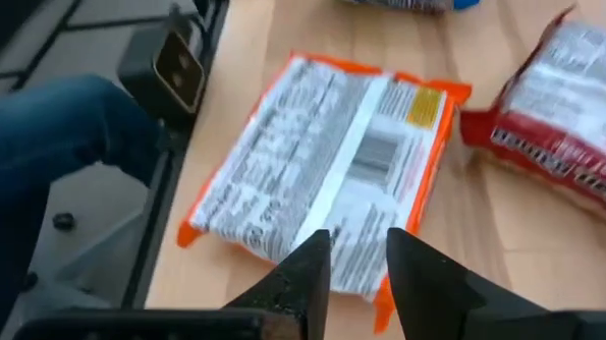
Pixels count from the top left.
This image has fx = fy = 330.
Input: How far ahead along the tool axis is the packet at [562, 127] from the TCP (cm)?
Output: 4.9cm
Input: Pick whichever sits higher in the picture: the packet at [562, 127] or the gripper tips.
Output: the packet at [562, 127]
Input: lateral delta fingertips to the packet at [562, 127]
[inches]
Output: right 3.7in
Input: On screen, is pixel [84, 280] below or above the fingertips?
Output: below
